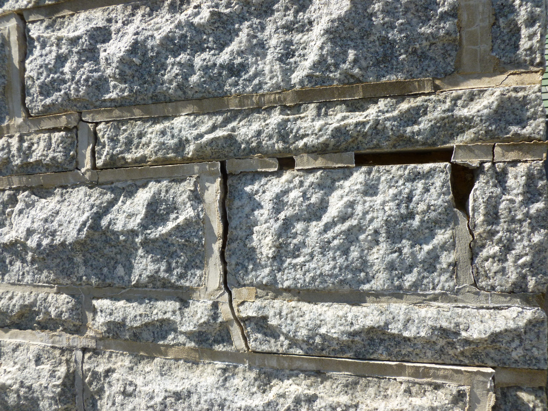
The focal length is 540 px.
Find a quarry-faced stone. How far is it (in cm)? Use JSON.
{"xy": [329, 128], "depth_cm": 102.5}
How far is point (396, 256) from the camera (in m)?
0.994
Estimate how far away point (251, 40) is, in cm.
105.7
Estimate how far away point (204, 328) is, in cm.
110.1
